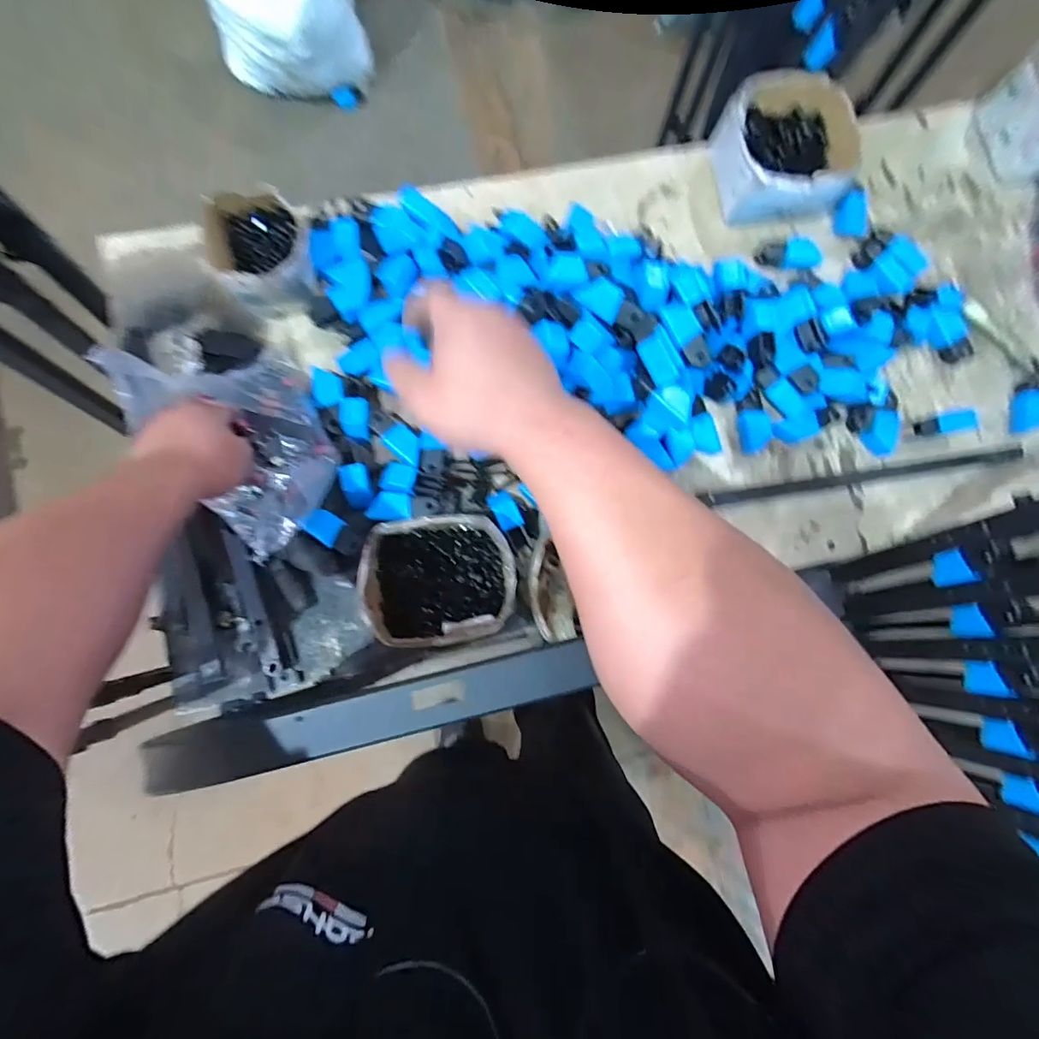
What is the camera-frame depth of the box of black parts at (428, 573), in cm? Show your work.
Edge pixels: (357, 582), (518, 582)
Physical span across the view ~ 18.8 cm
Span in pixels = 518 - 357 = 161 px
Focal length ~ 490 px
Distance = focal length * physical span / span in pixels = 490 * 18.8 / 161 = 57.2 cm
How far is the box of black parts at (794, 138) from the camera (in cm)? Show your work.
Edge pixels: (784, 69), (784, 219)
Physical span across the view ~ 21.0 cm
Span in pixels = 219 - 69 = 150 px
Distance = focal length * physical span / span in pixels = 490 * 21.0 / 150 = 68.6 cm
